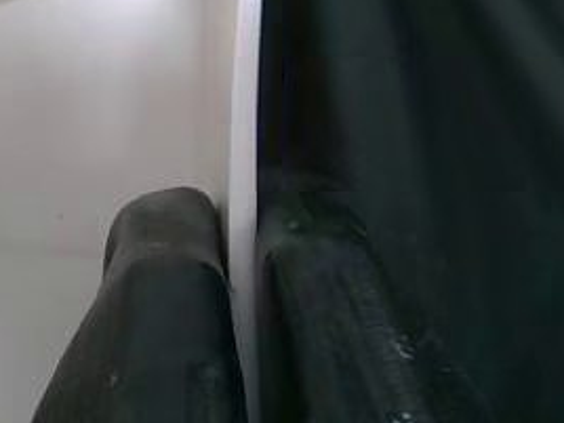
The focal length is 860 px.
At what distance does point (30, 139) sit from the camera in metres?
0.157

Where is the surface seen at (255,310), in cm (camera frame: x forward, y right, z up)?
(7.5, -0.2, -0.8)

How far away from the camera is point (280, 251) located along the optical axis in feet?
0.244

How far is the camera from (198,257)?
0.249ft

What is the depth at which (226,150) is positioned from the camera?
0.288 feet

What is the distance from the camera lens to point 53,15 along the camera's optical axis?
0.535 ft

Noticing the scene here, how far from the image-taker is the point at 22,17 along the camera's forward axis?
6.43 inches

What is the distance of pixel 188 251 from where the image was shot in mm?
77

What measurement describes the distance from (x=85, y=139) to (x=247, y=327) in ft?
0.293

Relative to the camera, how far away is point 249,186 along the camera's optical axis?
8.5 centimetres

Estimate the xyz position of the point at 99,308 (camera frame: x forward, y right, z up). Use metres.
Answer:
(0.072, -0.015, -0.008)

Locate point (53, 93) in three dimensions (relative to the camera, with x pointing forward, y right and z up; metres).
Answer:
(0.159, -0.043, 0.022)

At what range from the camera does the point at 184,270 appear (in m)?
0.074
